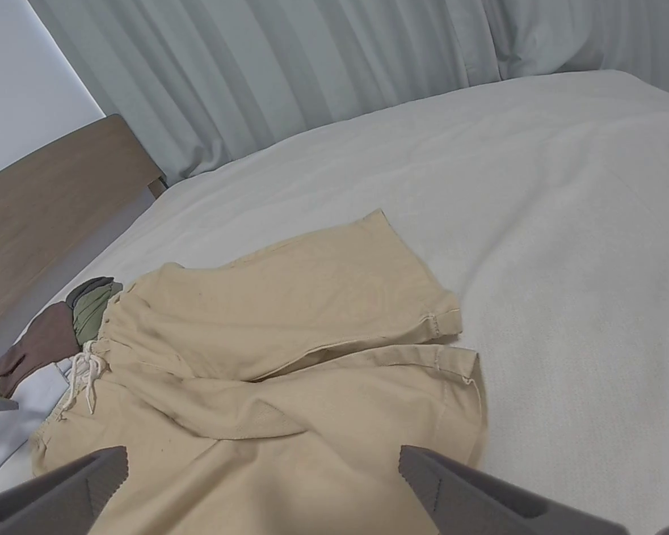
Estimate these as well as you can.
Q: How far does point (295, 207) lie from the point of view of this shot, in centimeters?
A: approx. 50.7 cm
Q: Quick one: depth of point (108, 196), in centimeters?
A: approx. 99.7 cm
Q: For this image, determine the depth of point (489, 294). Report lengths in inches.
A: approx. 8.8 in
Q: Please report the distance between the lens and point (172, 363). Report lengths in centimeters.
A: approx. 24.8 cm
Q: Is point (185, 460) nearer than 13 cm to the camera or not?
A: no
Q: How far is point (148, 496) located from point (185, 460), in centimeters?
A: approx. 4.0 cm
